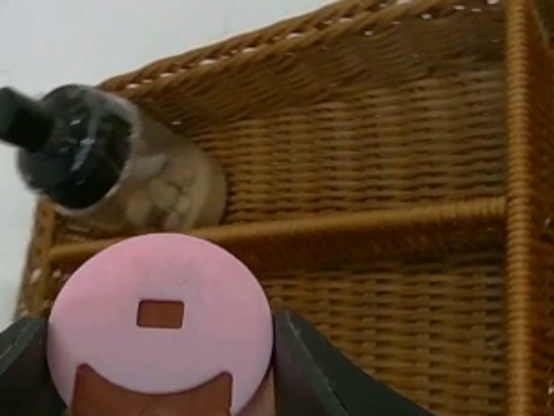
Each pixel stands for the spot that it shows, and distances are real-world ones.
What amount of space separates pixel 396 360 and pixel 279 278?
2.98 inches

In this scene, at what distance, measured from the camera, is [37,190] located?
0.332 meters

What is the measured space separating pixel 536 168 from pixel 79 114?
0.639 ft

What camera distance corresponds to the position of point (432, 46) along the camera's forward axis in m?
0.339

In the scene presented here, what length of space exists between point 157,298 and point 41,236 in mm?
292

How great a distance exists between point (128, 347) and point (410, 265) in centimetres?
22.2

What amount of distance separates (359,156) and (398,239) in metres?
0.075

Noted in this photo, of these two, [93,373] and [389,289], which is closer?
[93,373]

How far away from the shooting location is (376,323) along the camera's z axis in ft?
1.092

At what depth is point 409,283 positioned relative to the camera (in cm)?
33.2

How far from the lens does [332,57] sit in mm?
355

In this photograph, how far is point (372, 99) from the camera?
37.5 centimetres

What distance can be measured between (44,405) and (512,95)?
0.211 metres

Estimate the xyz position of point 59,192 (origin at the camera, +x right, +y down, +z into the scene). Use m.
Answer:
(-0.103, -0.007, 0.329)

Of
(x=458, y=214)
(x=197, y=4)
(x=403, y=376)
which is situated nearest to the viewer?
(x=458, y=214)

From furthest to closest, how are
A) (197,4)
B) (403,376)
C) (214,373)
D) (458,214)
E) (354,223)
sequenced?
(197,4)
(403,376)
(354,223)
(458,214)
(214,373)

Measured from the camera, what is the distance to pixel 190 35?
1.582ft

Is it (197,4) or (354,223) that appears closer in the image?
(354,223)

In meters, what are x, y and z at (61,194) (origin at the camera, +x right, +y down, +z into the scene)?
(-0.102, -0.007, 0.331)

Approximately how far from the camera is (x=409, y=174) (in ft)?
1.155

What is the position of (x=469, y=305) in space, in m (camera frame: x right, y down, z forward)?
(0.081, 0.042, 0.314)

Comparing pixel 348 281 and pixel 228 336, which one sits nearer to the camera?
pixel 228 336

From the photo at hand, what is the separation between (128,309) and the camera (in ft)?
0.444
